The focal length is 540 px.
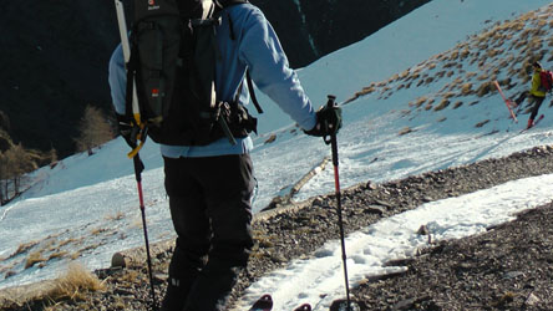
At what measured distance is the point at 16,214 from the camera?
21659 millimetres

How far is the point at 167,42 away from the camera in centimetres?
343

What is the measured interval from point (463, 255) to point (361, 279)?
1.08 meters

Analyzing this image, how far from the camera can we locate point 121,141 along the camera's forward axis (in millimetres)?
54149

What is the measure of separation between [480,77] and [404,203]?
15367mm

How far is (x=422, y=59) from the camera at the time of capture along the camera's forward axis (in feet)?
116

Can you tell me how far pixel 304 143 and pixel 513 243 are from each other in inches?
597

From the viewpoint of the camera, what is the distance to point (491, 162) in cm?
1133

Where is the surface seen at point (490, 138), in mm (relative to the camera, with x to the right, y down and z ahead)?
(5869, -468, 14681)

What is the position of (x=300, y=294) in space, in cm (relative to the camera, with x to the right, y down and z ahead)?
(25, 139, 548)

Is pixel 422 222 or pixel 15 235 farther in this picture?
pixel 15 235

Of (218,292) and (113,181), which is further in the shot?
(113,181)

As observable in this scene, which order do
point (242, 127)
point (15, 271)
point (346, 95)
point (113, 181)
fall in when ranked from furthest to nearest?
point (346, 95) > point (113, 181) > point (15, 271) > point (242, 127)

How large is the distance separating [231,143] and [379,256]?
3.26 metres

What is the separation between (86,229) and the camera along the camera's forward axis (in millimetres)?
14923

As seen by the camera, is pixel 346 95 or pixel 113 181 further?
pixel 346 95

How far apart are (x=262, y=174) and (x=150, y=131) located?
12.3 meters

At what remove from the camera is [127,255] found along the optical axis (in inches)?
263

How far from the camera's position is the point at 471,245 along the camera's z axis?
19.2ft

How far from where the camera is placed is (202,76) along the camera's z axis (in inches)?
136

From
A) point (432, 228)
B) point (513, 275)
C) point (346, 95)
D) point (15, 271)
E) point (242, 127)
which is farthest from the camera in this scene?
point (346, 95)

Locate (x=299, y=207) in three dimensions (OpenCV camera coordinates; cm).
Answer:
(37, 82, 866)

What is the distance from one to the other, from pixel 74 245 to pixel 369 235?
8340 millimetres
